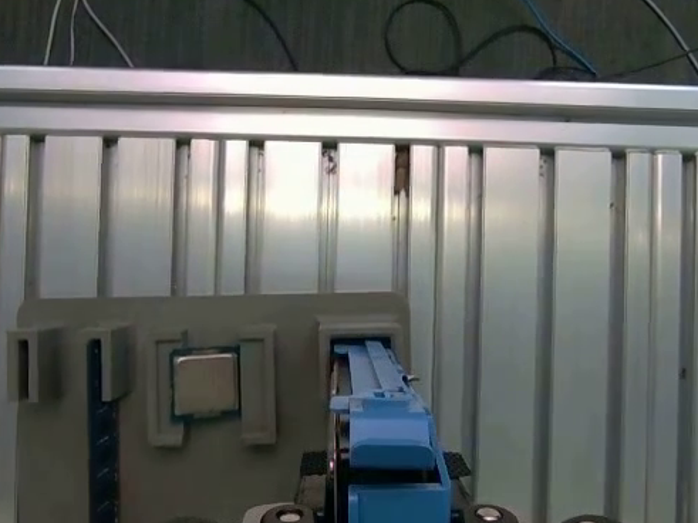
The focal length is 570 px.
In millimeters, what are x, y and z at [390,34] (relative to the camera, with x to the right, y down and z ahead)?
(85, -467, 1159)

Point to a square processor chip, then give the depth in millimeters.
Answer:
(203, 385), 287 millimeters

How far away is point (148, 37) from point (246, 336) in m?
1.056

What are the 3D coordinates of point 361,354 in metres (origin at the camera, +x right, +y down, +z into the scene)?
(0.005, 0.037, 0.226)

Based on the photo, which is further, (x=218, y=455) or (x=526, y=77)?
(x=526, y=77)

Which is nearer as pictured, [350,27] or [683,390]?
[683,390]

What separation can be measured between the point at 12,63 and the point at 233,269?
3.704 feet

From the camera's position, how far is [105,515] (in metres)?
0.280

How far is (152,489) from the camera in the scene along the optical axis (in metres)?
0.294

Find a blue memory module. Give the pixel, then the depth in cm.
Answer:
[100,439], 27.6 cm

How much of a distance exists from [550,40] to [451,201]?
1026mm

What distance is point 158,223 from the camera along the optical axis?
0.307 metres

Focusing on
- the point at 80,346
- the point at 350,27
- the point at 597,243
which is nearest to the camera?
the point at 80,346

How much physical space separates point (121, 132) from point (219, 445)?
0.582 ft

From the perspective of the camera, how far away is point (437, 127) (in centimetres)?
31.2

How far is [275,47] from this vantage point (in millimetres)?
1152

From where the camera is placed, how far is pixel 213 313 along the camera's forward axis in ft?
0.974

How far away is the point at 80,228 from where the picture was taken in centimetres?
30.5

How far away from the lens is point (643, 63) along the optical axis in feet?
3.874
